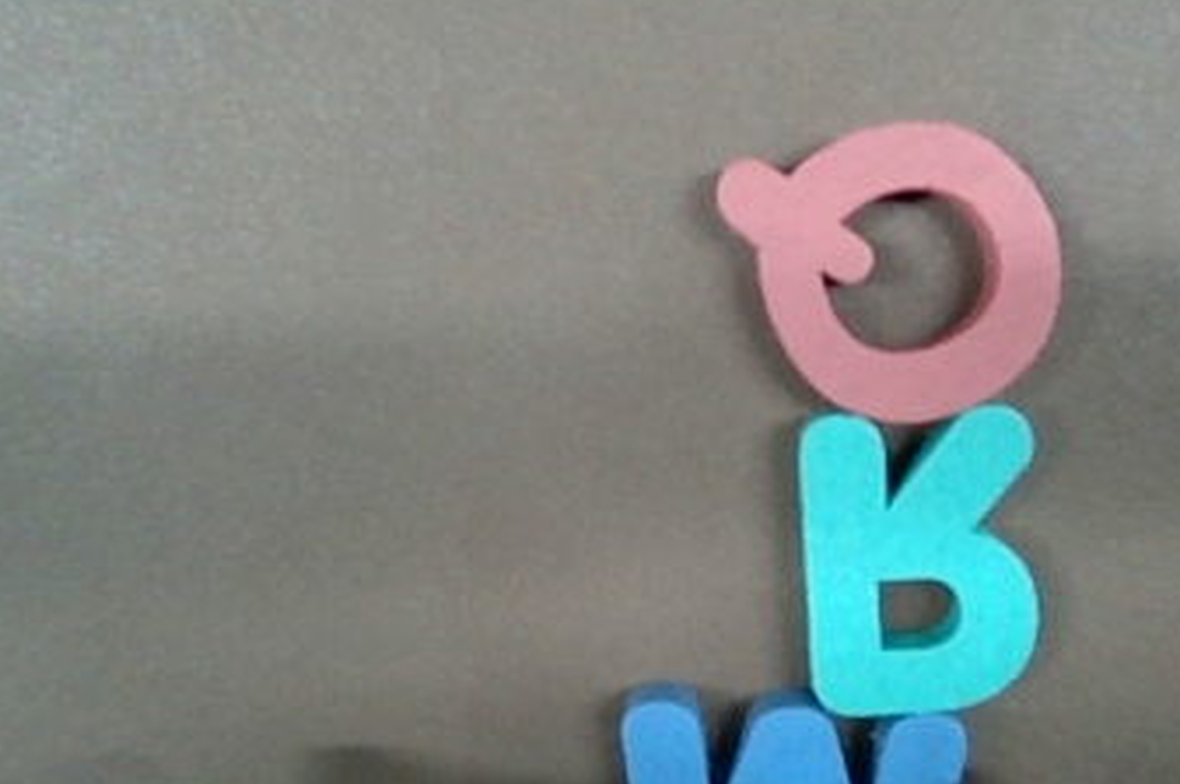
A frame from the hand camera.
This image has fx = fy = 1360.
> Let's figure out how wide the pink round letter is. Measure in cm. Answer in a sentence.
Width-wise, the pink round letter comes in at 3 cm.
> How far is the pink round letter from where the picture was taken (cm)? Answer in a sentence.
The picture puts the pink round letter at a depth of 15 cm.
